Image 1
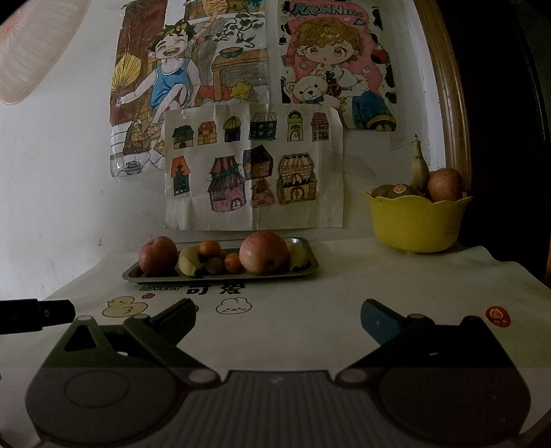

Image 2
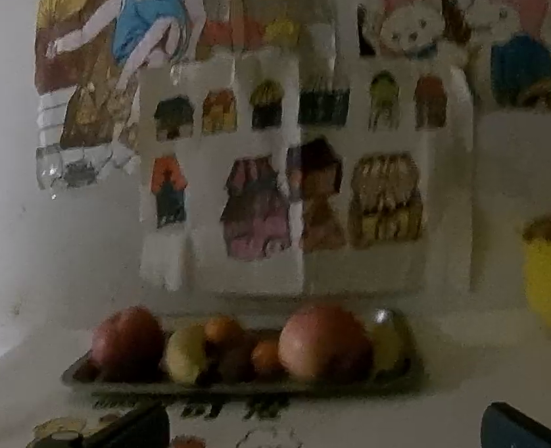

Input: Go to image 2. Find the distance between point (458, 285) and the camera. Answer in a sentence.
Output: It's about 0.523 meters away.
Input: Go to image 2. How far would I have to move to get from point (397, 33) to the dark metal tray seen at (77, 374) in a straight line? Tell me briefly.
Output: Around 0.481 meters.
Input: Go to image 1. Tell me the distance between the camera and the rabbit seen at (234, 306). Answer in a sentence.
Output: I'd say 0.284 meters.
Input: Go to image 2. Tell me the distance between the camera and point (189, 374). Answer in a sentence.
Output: I'd estimate 0.352 meters.
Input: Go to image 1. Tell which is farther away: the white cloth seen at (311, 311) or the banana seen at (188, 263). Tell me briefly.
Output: The banana.
